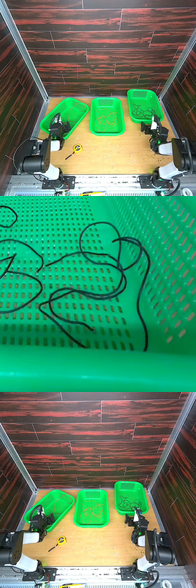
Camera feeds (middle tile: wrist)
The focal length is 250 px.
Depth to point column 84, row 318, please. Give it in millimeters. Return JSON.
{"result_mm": 235}
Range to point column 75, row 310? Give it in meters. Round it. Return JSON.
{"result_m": 0.24}
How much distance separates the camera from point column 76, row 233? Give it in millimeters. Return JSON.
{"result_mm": 308}
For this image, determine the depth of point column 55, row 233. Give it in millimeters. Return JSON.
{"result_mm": 301}
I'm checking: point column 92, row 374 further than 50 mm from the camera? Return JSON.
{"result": true}
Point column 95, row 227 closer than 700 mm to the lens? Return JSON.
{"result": true}
